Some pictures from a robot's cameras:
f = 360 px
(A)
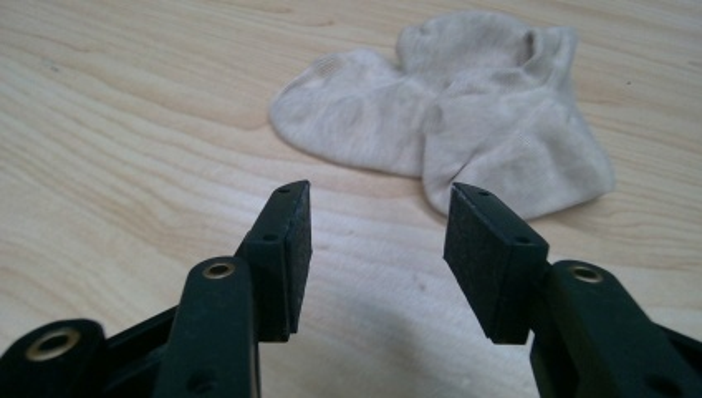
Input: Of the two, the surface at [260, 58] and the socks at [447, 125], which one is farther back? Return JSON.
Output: {"value": "surface at [260, 58]"}
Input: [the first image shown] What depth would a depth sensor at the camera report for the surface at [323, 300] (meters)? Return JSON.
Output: {"value_m": 0.134}
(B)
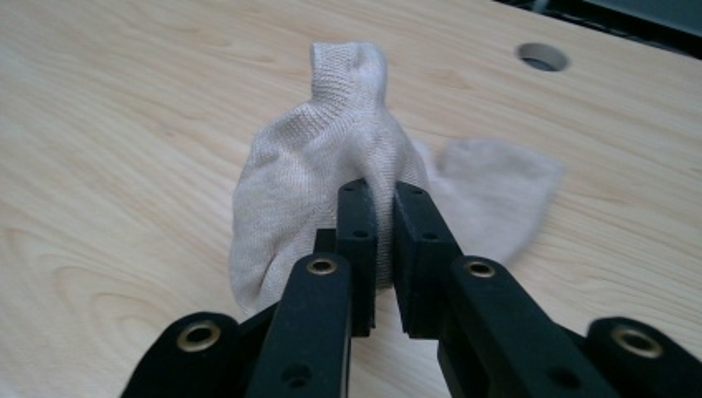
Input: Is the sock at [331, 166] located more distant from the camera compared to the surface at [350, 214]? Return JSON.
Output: {"value": true}
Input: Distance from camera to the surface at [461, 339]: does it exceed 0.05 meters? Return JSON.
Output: {"value": true}
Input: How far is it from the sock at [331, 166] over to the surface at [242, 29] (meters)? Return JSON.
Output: {"value_m": 0.296}
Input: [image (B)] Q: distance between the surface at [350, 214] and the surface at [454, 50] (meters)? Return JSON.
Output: {"value_m": 0.310}
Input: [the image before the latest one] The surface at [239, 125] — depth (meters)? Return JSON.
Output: {"value_m": 0.184}
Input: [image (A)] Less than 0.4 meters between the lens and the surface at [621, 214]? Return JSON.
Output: {"value": true}
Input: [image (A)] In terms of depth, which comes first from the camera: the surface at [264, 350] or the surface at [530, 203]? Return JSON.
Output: {"value": "surface at [264, 350]"}
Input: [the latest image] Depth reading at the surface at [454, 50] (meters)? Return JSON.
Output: {"value_m": 0.343}
